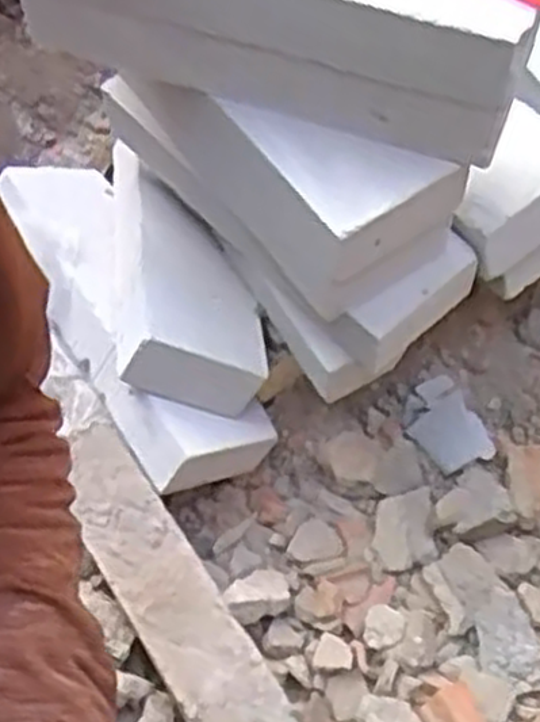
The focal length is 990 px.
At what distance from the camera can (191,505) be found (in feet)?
5.461

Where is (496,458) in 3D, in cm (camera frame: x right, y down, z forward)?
(38.7, 16.8, 169.5)

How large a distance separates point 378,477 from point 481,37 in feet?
2.630

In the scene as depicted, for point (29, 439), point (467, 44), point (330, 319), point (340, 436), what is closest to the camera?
point (29, 439)

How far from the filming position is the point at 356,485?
5.434ft

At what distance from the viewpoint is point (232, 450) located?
1.525 meters

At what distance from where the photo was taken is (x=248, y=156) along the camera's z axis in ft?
4.191

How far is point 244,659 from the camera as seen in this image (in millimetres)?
1368

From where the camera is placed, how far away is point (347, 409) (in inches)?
66.35

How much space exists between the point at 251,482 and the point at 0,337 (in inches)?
51.41

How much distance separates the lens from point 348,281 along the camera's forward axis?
1239 millimetres

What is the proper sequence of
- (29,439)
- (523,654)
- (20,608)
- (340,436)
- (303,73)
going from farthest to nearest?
(340,436) → (523,654) → (303,73) → (29,439) → (20,608)

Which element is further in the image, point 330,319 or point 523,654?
point 523,654

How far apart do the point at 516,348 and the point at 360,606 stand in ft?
1.819

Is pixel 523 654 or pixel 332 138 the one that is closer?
pixel 332 138

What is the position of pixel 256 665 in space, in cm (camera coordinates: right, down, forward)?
(-1.9, 42.8, 137.0)

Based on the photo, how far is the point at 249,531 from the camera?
1.655m

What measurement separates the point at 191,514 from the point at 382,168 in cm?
72.7

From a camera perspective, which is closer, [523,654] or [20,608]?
[20,608]

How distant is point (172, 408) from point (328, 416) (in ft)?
1.029

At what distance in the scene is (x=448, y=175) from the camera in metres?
1.235

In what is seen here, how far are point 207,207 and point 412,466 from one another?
1.782 ft

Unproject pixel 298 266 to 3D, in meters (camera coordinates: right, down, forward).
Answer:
(0.037, -0.123, 1.315)
